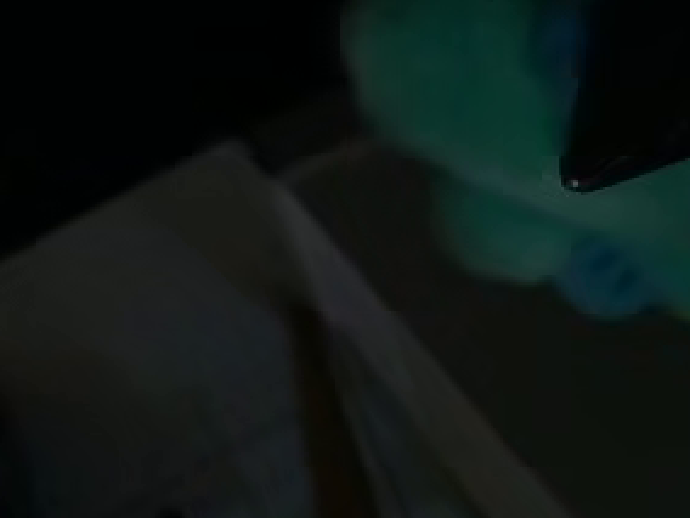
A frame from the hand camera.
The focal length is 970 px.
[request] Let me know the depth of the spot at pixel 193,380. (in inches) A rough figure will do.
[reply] 35 in.
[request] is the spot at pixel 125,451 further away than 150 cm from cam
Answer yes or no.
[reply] No.
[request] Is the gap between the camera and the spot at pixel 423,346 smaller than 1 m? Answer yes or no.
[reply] Yes.
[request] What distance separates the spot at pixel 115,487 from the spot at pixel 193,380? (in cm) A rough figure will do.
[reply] 14 cm.
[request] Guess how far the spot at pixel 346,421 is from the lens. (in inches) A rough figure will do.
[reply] 29 in.
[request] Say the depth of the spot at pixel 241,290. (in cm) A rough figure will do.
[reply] 85 cm.
